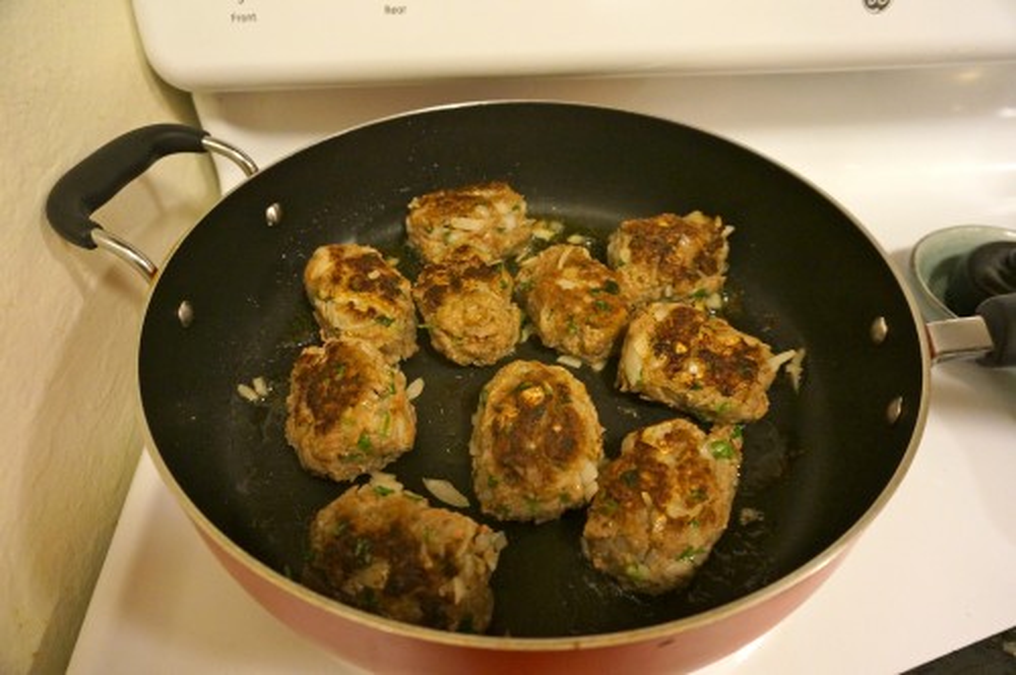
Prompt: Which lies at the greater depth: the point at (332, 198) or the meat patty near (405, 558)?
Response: the point at (332, 198)

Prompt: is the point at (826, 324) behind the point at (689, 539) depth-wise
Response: yes

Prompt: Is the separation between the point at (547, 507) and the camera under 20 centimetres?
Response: no

